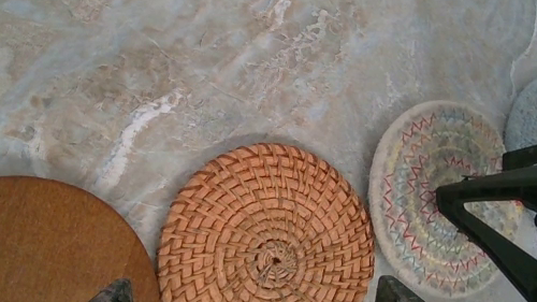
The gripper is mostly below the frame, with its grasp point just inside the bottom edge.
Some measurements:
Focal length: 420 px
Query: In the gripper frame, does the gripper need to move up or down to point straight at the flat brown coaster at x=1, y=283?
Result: down
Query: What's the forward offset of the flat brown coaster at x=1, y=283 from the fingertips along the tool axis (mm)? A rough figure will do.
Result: 46
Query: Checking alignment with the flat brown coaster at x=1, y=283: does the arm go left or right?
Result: left
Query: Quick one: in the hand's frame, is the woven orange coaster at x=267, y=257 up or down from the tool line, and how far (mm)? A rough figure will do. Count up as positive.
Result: -59
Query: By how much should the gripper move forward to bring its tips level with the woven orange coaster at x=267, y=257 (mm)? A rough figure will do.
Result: 83
